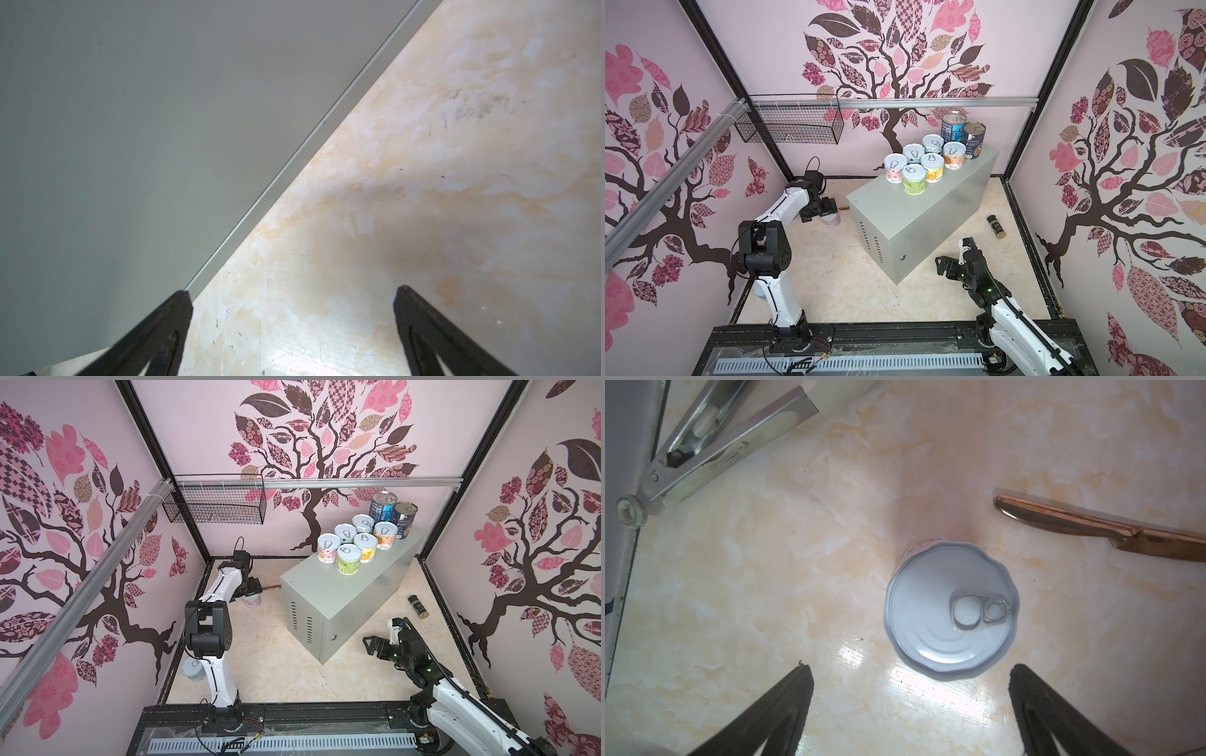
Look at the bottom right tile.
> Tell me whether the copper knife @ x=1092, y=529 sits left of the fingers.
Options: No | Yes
No
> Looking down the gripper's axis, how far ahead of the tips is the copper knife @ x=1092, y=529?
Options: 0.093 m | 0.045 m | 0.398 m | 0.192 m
0.093 m
